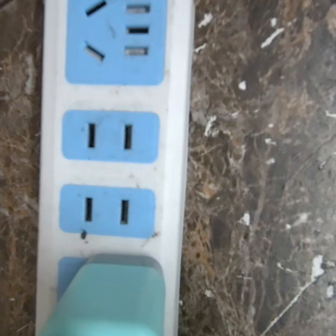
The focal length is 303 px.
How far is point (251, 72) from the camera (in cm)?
12.3
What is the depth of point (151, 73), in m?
0.099
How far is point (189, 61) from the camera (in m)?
0.101
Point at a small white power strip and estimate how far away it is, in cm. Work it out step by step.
Position in the image: (115, 99)
Endpoints: (39, 185), (184, 191)
Span in the image = sqrt((184 - 39)**2 + (191 - 185)**2) = 145 px
True span ~ 5.1 cm
Distance = focal length * true span / span in the image = 303 * 5.1 / 145 = 10.7 cm
